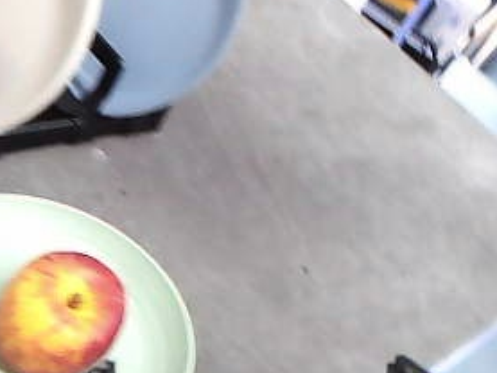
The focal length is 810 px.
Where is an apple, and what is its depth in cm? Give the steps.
Position in the image: (58, 314)
Opposite edges: (3, 290), (109, 343)
Apparent size = √((109 − 3)² + (343 − 290)²) = 119 px
Actual size ≈ 6.5 cm
Depth = focal length × actual size ÷ apparent size = 810 × 6.5 ÷ 119 = 44.2 cm
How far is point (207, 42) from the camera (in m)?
0.654
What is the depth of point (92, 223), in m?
0.568
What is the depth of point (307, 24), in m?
1.058
